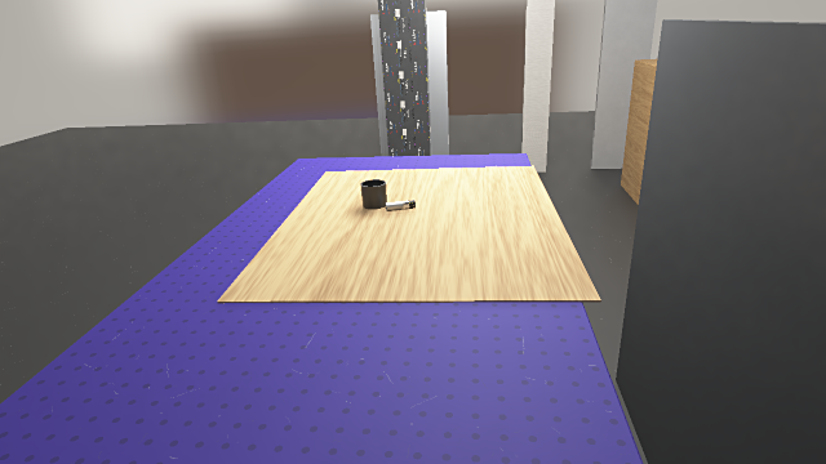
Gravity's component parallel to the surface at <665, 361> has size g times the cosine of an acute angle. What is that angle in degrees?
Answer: 0
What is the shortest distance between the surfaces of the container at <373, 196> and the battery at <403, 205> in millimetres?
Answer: 12
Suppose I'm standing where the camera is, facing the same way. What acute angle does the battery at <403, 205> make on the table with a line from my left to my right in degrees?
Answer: 12
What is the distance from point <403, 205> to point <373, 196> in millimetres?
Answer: 53
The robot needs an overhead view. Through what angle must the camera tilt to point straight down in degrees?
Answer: 67
